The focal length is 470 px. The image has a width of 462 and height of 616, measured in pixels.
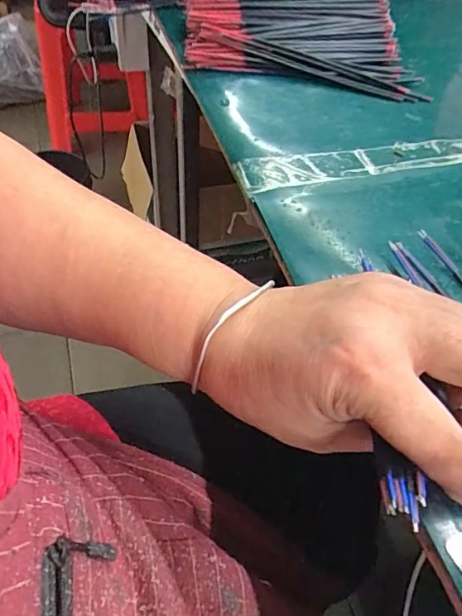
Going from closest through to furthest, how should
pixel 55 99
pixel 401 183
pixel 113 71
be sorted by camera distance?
1. pixel 401 183
2. pixel 113 71
3. pixel 55 99

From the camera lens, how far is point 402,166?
354mm

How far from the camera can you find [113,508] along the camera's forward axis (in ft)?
0.791

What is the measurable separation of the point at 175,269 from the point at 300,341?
75mm

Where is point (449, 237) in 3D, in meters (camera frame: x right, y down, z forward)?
(0.139, -0.045, 0.303)

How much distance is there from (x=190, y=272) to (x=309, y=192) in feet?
0.437

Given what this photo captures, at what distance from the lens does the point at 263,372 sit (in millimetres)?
192

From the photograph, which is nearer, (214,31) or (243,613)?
(243,613)

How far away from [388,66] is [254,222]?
226mm

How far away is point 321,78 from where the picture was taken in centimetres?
42.4

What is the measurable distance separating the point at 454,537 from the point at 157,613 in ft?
0.445

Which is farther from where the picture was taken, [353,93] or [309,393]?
[353,93]

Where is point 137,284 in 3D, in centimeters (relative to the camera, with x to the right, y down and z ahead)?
(-4.5, -1.1, 22.5)

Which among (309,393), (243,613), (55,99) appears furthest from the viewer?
(55,99)

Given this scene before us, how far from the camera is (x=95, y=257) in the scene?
23.2 centimetres

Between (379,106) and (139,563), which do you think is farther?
(379,106)

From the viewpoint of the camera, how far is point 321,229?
0.298 metres

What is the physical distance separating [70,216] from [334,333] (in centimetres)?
14.9

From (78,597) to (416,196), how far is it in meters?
0.306

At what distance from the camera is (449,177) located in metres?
0.347

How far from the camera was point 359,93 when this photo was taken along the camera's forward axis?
42.0 centimetres

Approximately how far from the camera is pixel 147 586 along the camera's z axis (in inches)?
8.74

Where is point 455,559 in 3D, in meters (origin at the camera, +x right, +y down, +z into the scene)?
(0.088, 0.099, 0.186)
